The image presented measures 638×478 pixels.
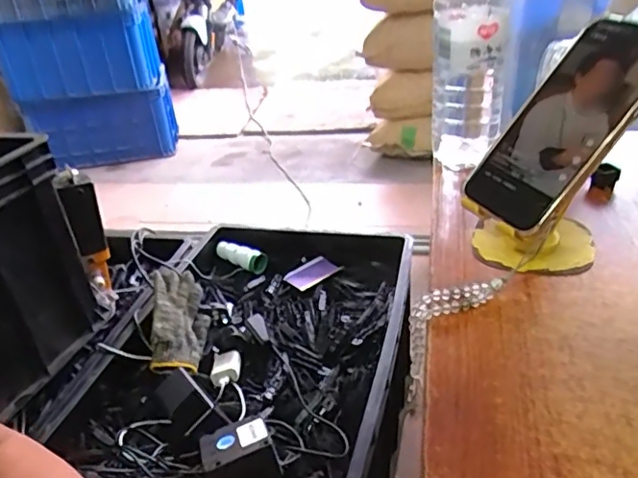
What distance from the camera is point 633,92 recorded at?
37.6 centimetres

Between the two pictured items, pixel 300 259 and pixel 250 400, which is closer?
pixel 250 400

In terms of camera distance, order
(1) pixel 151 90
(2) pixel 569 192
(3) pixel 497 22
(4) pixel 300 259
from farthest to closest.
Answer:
(1) pixel 151 90, (4) pixel 300 259, (3) pixel 497 22, (2) pixel 569 192

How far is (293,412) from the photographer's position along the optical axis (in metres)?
0.755

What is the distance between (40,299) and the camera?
2.495ft

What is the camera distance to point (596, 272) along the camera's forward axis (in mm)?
415

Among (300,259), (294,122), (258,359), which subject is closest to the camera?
(258,359)

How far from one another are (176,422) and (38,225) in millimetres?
322

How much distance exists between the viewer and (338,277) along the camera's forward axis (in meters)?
1.010

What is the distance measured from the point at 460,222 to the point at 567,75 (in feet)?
0.461

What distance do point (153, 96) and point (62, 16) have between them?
0.430 metres

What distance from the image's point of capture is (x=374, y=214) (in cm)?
172.4

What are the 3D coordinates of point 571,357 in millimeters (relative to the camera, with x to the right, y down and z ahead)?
(156, 74, 344)

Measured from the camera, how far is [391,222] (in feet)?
5.525

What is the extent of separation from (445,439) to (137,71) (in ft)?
7.231

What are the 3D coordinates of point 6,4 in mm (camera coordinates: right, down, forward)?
(-1187, -891, 2081)

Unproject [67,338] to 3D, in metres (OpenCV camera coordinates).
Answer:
(-0.366, 0.145, 0.798)

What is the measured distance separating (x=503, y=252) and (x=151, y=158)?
2.059m

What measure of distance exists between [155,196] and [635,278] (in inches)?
75.45

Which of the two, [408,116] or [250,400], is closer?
[250,400]

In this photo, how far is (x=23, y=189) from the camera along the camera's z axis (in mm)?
700

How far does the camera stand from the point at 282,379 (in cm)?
81.4

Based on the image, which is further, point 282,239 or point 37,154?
point 282,239
